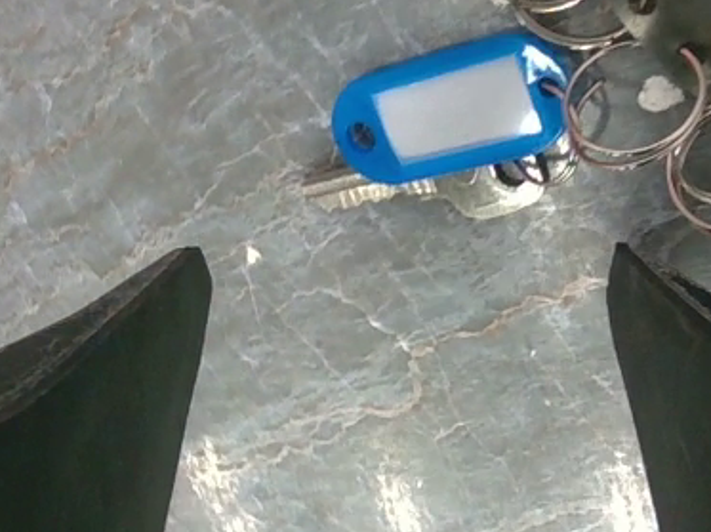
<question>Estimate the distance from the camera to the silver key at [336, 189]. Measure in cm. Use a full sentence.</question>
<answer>The camera sees the silver key at [336, 189] at a depth of 17.2 cm.</answer>
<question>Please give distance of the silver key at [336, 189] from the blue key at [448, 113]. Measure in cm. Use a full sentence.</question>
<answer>The blue key at [448, 113] lies at a distance from the silver key at [336, 189] of about 3.5 cm.</answer>
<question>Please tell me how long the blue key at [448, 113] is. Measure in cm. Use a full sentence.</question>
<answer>The longest visible dimension of the blue key at [448, 113] is 4.6 cm.</answer>
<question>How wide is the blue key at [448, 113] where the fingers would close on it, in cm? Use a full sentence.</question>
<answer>The blue key at [448, 113] is roughly 2.2 cm across.</answer>
